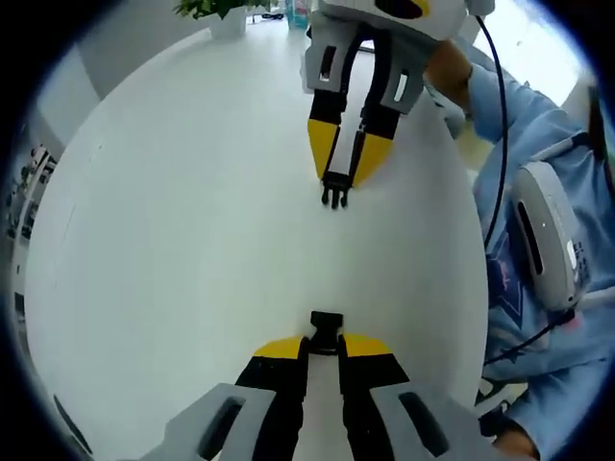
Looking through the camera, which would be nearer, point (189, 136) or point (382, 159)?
point (382, 159)

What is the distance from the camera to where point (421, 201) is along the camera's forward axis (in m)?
0.17

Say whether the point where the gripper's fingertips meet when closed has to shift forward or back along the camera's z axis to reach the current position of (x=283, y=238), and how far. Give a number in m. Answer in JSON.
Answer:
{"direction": "forward", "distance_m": 0.026}

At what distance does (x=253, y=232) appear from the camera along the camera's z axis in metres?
0.15

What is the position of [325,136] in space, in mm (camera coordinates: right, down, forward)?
(6, -71, 126)

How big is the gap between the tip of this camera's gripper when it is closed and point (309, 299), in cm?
1.6

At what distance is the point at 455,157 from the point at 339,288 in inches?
8.70

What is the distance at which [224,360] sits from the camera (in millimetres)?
117

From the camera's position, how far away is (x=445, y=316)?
13.6 centimetres

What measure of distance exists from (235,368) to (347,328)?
0.09 metres

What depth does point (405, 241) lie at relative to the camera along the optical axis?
15.6 centimetres

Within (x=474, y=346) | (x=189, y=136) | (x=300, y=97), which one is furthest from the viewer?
(x=300, y=97)

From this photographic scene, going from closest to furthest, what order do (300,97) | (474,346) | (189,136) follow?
(474,346)
(189,136)
(300,97)

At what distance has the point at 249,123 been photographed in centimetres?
19.0

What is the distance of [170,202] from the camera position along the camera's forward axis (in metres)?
0.15

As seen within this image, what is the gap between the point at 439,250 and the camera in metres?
0.15

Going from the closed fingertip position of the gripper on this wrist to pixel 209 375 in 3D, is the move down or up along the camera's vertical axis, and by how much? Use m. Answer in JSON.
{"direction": "down", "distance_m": 0.049}

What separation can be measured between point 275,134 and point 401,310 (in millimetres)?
198

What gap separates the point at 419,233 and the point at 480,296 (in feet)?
0.31

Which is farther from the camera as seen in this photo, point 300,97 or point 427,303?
point 300,97

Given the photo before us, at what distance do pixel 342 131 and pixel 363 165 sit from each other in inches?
3.22

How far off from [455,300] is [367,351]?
0.12 m

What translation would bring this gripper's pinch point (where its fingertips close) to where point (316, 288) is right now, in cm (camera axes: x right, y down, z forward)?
(0.2, -1.7, 1.5)

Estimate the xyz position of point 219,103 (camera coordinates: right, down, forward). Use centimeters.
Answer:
(-13.2, -18.6, 20.5)

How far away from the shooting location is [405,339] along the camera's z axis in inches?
5.11

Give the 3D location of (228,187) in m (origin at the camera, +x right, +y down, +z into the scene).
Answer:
(-0.077, -0.046, 0.162)

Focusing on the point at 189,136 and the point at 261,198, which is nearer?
the point at 261,198
